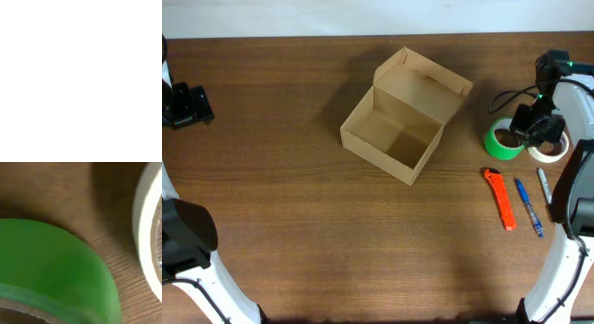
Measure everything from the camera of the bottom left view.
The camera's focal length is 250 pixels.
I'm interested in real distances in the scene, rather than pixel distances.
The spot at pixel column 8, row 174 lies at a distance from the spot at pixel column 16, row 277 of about 5 centimeters.
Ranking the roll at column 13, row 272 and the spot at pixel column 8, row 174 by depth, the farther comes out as the spot at pixel column 8, row 174.
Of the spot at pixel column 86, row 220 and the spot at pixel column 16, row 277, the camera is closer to the spot at pixel column 16, row 277.
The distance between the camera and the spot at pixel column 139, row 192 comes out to 10 centimeters.
